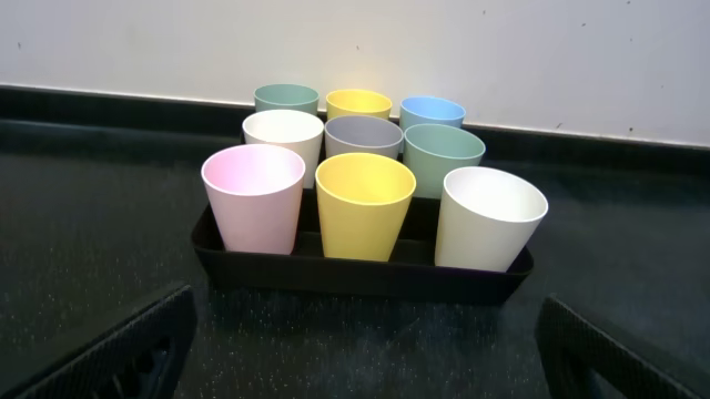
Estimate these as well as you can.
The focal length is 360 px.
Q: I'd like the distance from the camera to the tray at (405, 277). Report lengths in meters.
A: Approx. 0.264 m.
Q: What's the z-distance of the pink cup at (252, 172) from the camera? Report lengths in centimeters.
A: Approx. 29.6 cm.
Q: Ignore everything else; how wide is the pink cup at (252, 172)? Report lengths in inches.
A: Approx. 2.5 in.
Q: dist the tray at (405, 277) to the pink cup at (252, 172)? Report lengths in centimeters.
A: Approx. 14.8 cm.
